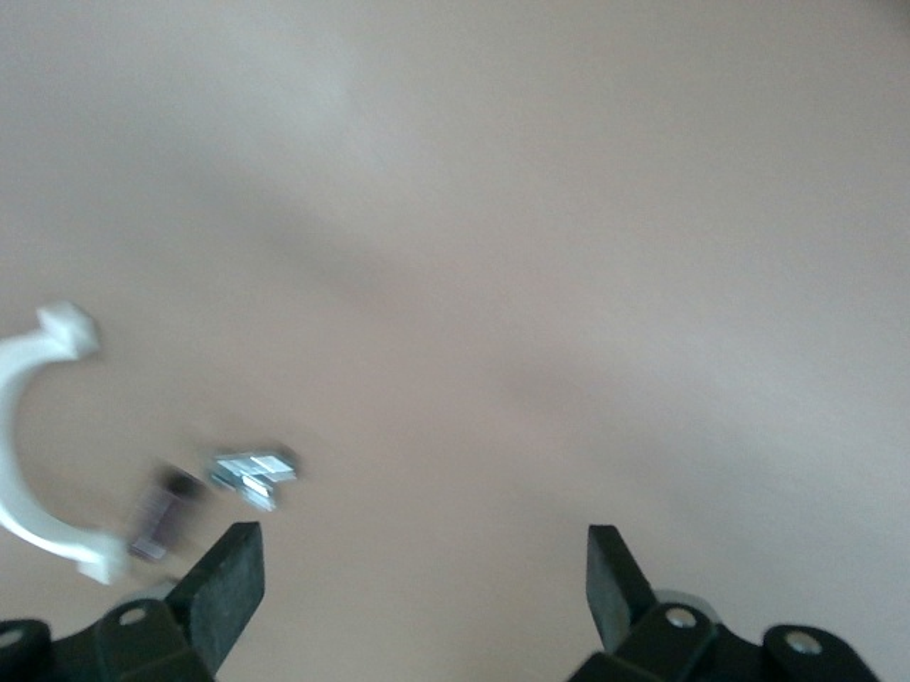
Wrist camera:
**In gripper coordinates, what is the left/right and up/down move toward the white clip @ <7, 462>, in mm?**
335 millimetres to the left, 48 millimetres down

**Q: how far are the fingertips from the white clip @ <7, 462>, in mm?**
420 millimetres

